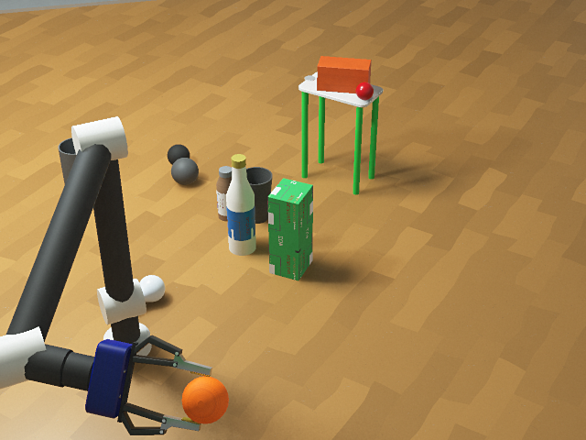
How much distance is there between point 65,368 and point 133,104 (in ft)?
4.744

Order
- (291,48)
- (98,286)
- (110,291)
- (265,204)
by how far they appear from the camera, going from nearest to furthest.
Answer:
(110,291) < (98,286) < (265,204) < (291,48)

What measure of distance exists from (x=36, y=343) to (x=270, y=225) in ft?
2.353

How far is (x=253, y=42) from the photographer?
2875mm

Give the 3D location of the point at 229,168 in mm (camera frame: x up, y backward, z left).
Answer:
(116, -2018, 143)

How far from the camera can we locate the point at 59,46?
2856mm

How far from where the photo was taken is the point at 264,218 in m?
2.058

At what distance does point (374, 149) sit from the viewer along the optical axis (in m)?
2.165

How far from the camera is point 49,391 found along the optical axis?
1.633m

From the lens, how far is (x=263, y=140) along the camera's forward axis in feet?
7.768

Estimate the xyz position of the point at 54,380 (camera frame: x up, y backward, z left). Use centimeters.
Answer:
(-21.4, -119.4, 31.7)

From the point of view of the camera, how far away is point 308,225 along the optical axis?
6.111 feet

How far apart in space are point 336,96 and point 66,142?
66.4 cm

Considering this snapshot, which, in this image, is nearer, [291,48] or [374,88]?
[374,88]

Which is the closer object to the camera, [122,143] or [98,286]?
[122,143]

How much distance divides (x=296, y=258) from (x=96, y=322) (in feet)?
1.385

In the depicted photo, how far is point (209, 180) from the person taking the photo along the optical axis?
2212mm

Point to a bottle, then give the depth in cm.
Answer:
(241, 210), 189.3 cm

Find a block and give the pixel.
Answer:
(341,73)
